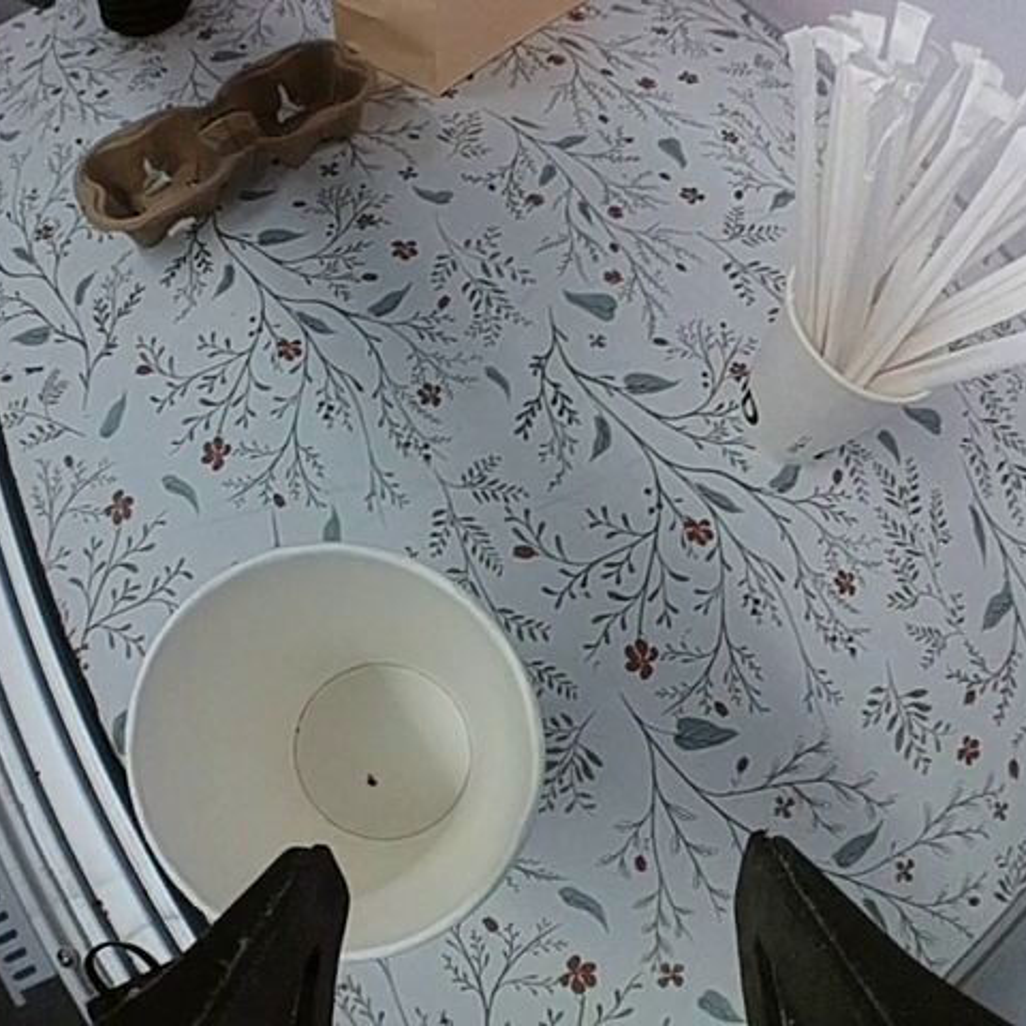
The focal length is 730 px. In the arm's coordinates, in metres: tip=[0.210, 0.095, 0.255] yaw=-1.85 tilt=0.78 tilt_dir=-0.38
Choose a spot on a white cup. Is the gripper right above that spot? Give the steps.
White cup: pixel (330, 700)
Going straight down, the gripper lands at: (511, 842)
Error right in the image: about -0.053 m
Error up in the image: about 0.036 m
Image right, in the arm's axes = (cos(yaw), sin(yaw)) = (cos(-1.85), sin(-1.85)) = (-0.276, -0.961)
Image up, in the arm's axes = (-sin(yaw), cos(yaw)) = (0.961, -0.276)
Move = error right * image right + error up * image up = -0.053 * (-0.276, -0.961) + 0.036 * (0.961, -0.276) = (0.049, 0.041) m
Goal = tip + move = (0.210, 0.095) + (0.049, 0.041) = (0.259, 0.136) m
Distance to move = sqrt(0.049^2 + 0.041^2) = 0.064 m
Lined up (within 0.02 m)? 0.064 >= 0.02, so no
